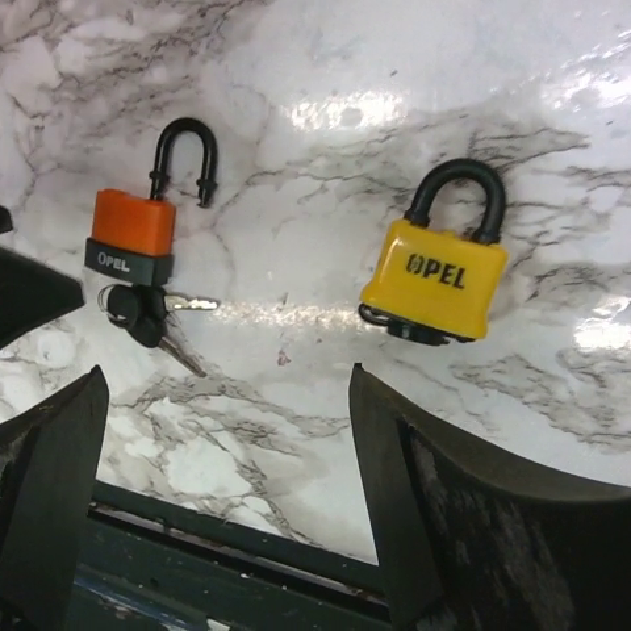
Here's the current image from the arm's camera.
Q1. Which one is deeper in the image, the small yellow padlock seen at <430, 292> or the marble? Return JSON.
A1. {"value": "marble"}

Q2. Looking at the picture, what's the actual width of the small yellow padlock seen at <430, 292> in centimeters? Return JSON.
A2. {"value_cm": 4.2}

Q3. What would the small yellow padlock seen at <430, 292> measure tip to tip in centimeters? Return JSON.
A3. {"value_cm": 7.0}

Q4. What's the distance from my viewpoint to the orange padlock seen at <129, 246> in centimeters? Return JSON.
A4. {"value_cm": 25.9}

